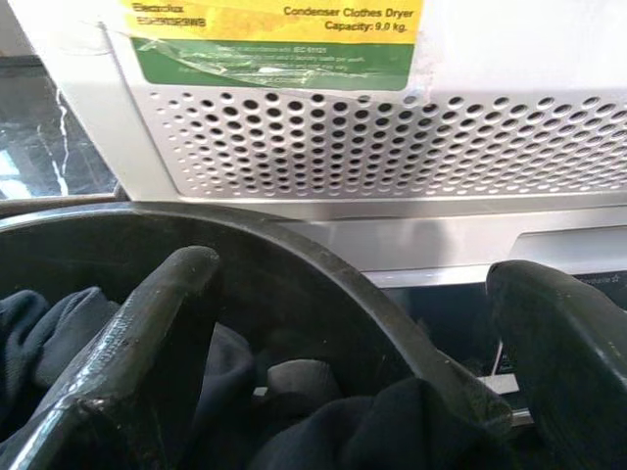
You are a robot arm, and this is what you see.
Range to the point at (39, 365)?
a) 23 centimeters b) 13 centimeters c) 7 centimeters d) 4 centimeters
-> b
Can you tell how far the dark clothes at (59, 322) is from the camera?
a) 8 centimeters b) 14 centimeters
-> b
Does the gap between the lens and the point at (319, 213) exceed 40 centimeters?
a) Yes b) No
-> b
